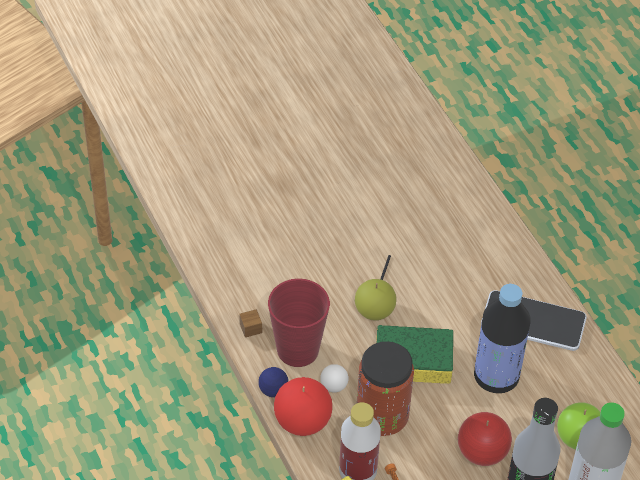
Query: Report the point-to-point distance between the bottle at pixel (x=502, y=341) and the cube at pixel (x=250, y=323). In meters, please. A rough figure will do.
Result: About 0.4 metres
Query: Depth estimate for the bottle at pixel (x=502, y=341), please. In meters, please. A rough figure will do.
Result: About 2.4 metres
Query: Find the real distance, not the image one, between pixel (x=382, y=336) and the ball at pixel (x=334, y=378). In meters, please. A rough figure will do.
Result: About 0.1 metres
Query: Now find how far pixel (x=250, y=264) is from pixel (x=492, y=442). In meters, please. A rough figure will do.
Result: About 0.5 metres
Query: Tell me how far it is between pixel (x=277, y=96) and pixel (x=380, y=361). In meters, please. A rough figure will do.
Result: About 0.6 metres
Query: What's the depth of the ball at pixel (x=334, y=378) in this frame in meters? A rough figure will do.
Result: About 2.5 metres
